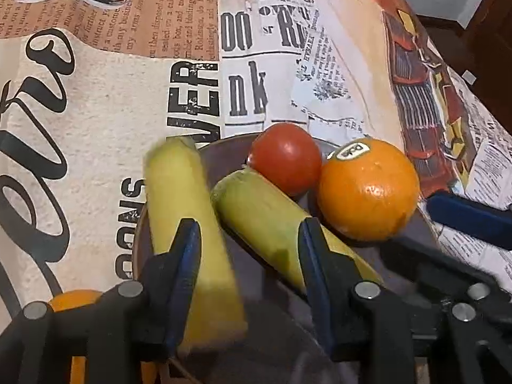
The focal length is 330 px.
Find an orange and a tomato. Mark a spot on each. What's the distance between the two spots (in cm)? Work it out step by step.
Orange: at (369, 186), depth ≈ 18.1 cm
Tomato: at (285, 155), depth ≈ 19.7 cm
Offset in the image plane ≈ 5.1 cm
Depth offset = 19.7 - 18.1 = 1.6 cm
Total distance = √(offset in the image plane² + depth offset²) = √(5.1² + 1.6²) = 5.3 cm
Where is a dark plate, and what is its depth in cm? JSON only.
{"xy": [280, 374], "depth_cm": 13.3}
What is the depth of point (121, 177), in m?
0.205
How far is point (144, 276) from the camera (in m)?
0.086
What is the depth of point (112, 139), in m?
0.220
